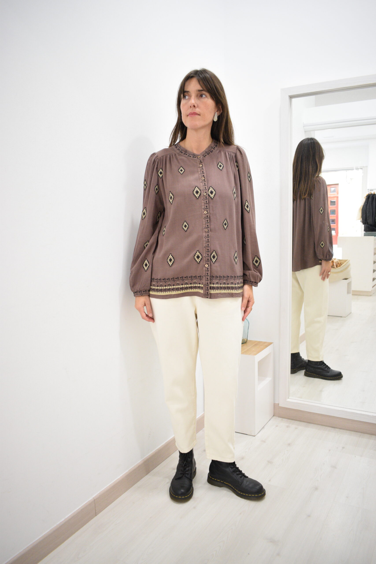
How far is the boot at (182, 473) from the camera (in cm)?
181.8
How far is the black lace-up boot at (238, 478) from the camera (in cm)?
178.4
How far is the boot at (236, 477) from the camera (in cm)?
178.4
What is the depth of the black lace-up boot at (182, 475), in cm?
181.8
